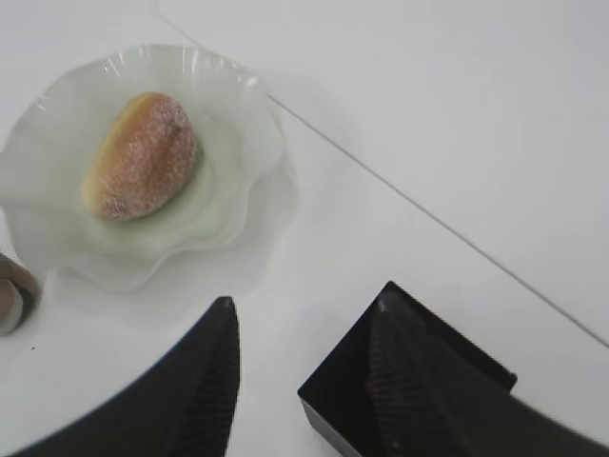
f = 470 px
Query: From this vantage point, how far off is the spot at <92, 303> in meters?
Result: Approximately 0.355 metres.
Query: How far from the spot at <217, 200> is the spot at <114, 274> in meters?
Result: About 0.102 metres, straight-line.
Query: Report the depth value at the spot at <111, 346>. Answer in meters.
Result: Estimated at 0.337 metres.
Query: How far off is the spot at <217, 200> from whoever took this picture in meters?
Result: 0.390 metres, roughly.
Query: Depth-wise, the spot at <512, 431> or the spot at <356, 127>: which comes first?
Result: The spot at <512, 431> is in front.
